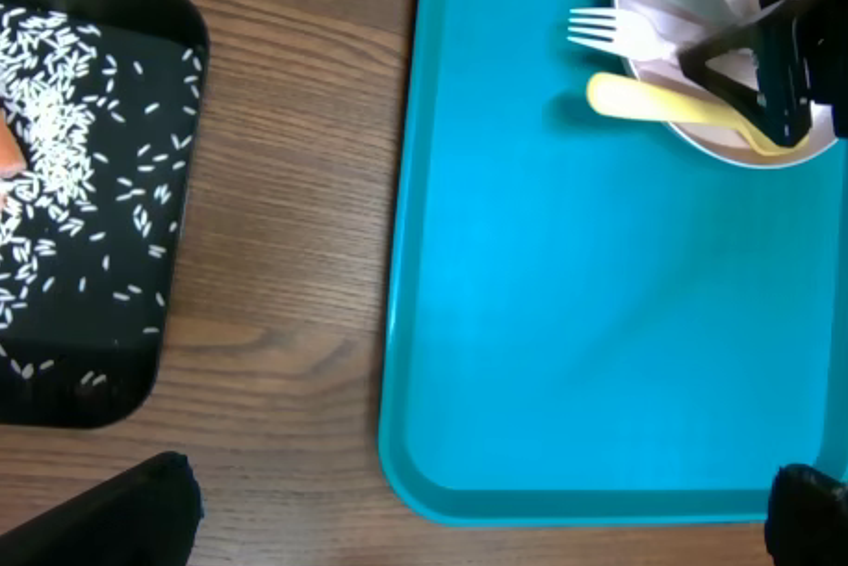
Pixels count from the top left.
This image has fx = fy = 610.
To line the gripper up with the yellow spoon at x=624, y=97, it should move 0.073 m to the right and 0.016 m up.
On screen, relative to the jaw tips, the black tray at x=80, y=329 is higher.
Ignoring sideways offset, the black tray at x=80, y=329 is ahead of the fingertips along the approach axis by 0.163 m.
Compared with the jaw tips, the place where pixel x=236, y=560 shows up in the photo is lower.
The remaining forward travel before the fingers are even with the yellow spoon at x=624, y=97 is 0.253 m.
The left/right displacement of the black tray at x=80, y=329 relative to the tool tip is 0.184 m to the left.
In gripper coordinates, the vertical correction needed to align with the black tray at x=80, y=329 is 0.071 m down.
